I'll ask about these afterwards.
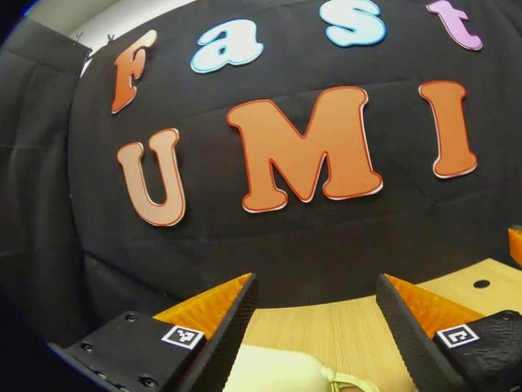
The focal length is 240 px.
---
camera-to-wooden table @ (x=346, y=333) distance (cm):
53
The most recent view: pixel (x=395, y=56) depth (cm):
50
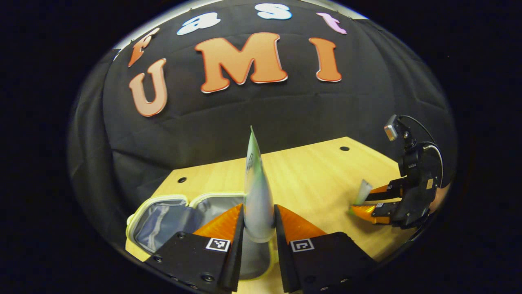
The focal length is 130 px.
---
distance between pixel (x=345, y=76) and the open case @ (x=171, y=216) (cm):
106
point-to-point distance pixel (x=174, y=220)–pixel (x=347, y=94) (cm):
101
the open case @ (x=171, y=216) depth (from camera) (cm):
31
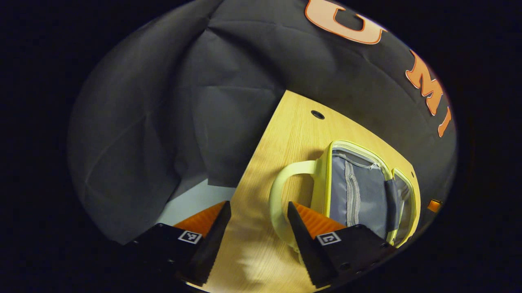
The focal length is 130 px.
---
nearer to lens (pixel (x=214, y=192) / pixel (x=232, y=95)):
pixel (x=232, y=95)
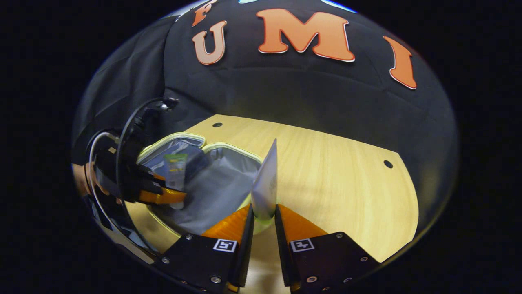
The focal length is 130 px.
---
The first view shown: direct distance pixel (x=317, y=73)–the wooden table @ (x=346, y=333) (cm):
85
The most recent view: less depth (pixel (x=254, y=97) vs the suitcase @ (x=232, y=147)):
suitcase @ (x=232, y=147)
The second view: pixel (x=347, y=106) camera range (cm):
60
